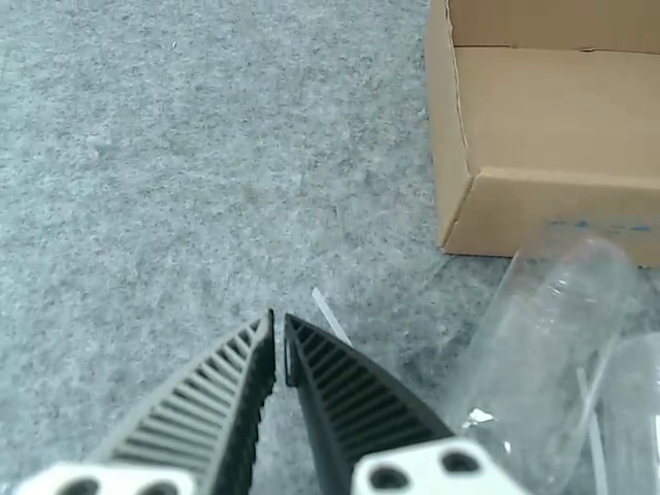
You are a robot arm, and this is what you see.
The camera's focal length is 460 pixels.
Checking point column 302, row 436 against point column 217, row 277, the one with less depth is point column 302, row 436.
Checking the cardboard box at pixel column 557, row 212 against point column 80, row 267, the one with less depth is the cardboard box at pixel column 557, row 212.
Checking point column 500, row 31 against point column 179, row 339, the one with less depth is point column 179, row 339.
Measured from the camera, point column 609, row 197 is 15.6 cm away.
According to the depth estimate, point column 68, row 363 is 17.8 cm from the camera.
